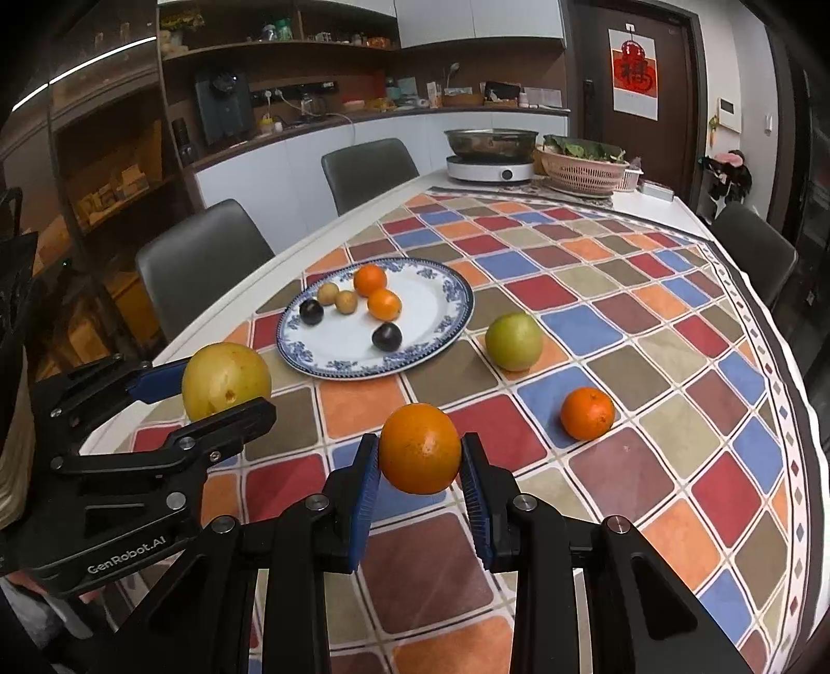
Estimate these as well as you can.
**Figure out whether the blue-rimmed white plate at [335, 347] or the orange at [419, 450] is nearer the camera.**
The orange is closest.

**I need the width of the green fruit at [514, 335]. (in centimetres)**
I'd estimate 4.6 cm.

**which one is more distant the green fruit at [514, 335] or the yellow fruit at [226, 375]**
I'd go with the green fruit.

